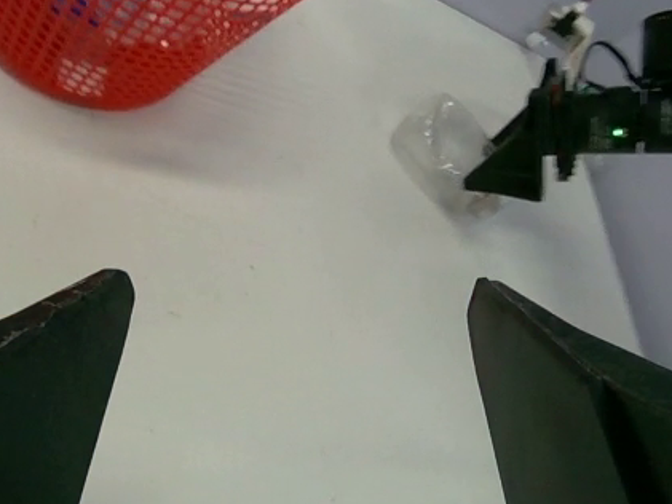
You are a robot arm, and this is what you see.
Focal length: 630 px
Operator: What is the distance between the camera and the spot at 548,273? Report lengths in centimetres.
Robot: 75
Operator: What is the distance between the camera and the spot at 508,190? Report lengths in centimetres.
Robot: 59
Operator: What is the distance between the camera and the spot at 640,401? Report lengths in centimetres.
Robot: 8
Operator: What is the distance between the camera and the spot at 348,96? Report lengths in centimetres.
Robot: 63
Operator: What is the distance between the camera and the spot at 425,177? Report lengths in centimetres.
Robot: 66
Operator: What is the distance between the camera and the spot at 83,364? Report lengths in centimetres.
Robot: 12
